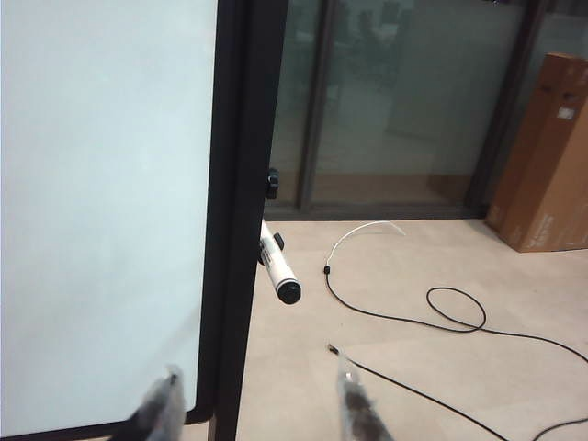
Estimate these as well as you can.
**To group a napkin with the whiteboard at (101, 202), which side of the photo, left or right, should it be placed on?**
left

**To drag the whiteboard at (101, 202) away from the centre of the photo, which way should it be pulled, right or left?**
left

